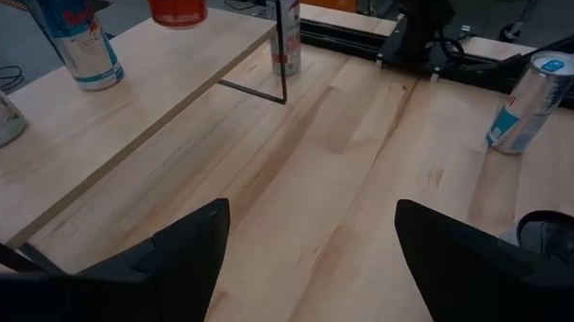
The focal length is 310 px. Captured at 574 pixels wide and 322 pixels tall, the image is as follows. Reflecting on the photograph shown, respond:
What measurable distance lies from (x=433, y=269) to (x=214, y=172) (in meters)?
0.400

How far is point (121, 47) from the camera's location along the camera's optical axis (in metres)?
0.420

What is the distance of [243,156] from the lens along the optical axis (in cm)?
47.5

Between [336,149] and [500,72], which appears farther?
[500,72]

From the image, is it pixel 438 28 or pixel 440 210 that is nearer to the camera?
pixel 440 210

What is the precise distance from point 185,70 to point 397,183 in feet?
1.030

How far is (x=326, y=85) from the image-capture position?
0.585m

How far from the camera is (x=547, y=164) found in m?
0.436

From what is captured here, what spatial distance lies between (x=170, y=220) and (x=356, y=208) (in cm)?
24.5

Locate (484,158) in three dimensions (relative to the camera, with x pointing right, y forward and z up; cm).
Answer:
(29.0, 44.8, 0.4)

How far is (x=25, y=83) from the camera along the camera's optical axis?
225.2cm

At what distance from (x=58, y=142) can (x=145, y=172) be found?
0.555 ft

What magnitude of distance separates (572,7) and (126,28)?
12.673 ft

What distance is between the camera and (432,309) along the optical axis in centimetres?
8.5

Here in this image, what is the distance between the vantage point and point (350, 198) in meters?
0.414

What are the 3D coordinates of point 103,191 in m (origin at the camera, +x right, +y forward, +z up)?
(-0.265, 0.443, -0.045)

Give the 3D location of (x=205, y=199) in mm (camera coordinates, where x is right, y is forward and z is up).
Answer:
(-112, 424, -53)

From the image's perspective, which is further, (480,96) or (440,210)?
(480,96)

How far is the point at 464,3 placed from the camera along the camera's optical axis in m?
2.757

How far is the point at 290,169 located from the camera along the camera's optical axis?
45.2cm

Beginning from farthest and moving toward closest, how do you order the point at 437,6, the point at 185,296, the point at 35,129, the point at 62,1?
the point at 437,6 > the point at 35,129 > the point at 62,1 > the point at 185,296

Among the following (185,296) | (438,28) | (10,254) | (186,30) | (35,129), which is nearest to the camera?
(185,296)

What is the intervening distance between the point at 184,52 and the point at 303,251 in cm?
29.4
